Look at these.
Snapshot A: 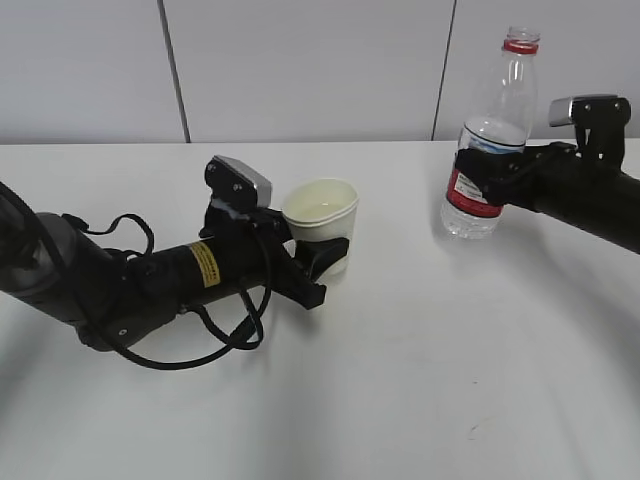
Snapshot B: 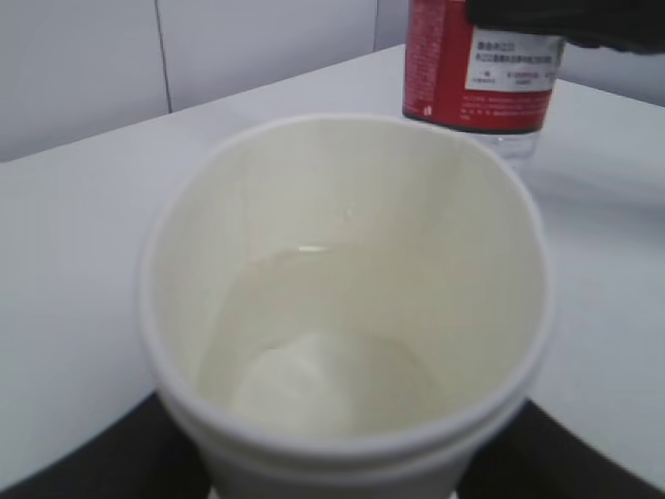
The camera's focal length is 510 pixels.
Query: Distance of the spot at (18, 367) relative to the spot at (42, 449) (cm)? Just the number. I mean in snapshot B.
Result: 4.1
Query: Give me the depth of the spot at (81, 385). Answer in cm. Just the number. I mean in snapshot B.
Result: 19.1
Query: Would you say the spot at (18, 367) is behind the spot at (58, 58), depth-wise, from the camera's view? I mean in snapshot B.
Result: no
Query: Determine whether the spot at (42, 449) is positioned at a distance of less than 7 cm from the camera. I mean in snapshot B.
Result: no
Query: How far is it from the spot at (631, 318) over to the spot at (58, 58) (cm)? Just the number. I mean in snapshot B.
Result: 36.8
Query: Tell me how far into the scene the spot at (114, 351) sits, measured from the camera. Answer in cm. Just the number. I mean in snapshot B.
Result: 20.6
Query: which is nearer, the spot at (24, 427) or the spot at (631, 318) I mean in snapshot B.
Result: spot at (24, 427)
